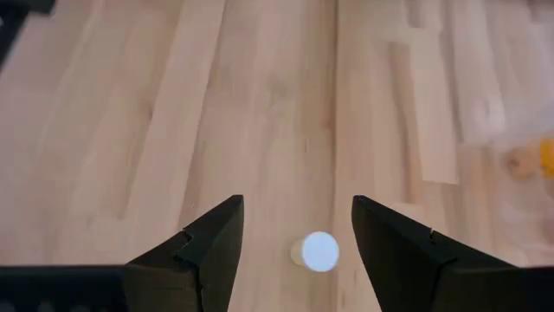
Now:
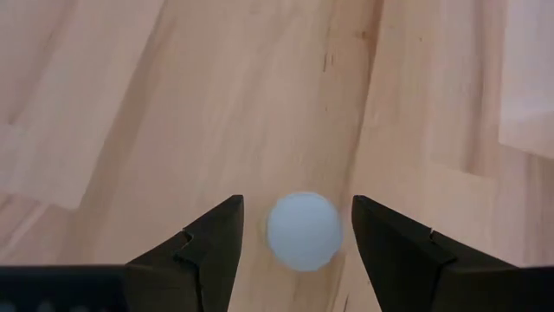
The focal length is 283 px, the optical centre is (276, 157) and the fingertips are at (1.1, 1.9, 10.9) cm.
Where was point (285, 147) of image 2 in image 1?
[288, 205]
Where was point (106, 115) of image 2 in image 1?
[175, 203]
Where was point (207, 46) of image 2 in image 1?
[230, 145]
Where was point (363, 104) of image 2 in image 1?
[334, 171]
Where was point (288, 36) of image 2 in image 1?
[279, 132]
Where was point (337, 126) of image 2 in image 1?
[319, 187]
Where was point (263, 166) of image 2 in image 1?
[277, 219]
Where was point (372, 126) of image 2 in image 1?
[341, 182]
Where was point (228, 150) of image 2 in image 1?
[254, 211]
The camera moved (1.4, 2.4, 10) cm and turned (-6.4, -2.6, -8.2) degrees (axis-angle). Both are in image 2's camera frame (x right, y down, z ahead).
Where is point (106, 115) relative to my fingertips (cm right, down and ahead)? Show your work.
Same point in image 1: (175, 203)
Lens distortion: small
Without the rotation = (175, 203) rotated by (6.4, 2.6, 8.2) degrees = (187, 157)
Disparity in x = 187 - 106 = 81 px
Pixels from centre = 187 - 276 = -89 px
Depth = (focal length * move right - pixels from centre * move ahead) / disparity = (283 * 1.4 - (-89) * 10) / 81 = (396.2 - (-890)) / 81 = 1286.2 / 81 = 15.9 cm
Right of the camera: about -9.7 cm
Down from the camera: about -2.4 cm
Offset = (right, down, depth) - fingertips = (-9.7, -2.4, 15.9) - (1.1, 1.9, 10.9) = (-10.8, -4.3, 5.0) cm
Between the fingers? no
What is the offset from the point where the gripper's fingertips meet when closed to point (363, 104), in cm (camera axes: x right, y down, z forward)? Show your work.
Same point in image 1: (334, 171)
Lens distortion: small
Without the rotation = (334, 171) rotated by (6.4, 2.6, 8.2) degrees = (347, 149)
Disparity in y = 149 - 104 = 45 px
Pixels from centre = 149 - 157 = -8 px
Depth = (focal length * move down - pixels from centre * move ahead) / disparity = (283 * 2.4 - (-8) * 10) / 45 = (679.2 - (-80)) / 45 = 759.2 / 45 = 16.9 cm
Right of the camera = (x - centre x) * depth / focal length = (363 - 276) * 16.9 / 283 = 5.2 cm
Down from the camera = (y - centre y) * depth / focal length = (104 - 157) * 16.9 / 283 = -3.2 cm
Offset = (right, down, depth) - fingertips = (5.2, -3.2, 16.9) - (1.1, 1.9, 10.9) = (4.1, -5.1, 6.0) cm
Between the fingers? no
